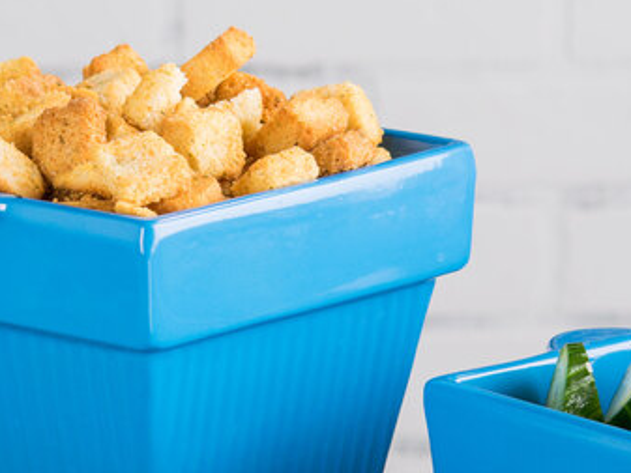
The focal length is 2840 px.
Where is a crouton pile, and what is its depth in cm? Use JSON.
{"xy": [133, 133], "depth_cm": 86.4}
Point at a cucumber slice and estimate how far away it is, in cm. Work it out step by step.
Pixel: (575, 384)
Endpoints: (566, 344), (583, 417)
Span in pixels = sqrt((583 - 566)**2 + (417 - 344)**2) = 75 px
Actual span ~ 2.2 cm
Distance = focal length * actual span / span in pixels = 2840 * 2.2 / 75 = 83.3 cm
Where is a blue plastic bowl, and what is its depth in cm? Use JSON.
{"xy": [139, 397], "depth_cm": 82.3}
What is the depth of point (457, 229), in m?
0.897
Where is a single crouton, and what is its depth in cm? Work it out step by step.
Pixel: (130, 171)
Endpoints: (57, 180), (188, 165)
Span in pixels = sqrt((188 - 57)**2 + (180 - 165)**2) = 132 px
Actual span ~ 3.9 cm
Distance = focal length * actual span / span in pixels = 2840 * 3.9 / 132 = 83.9 cm
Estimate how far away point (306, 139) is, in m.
0.876
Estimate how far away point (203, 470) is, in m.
0.849
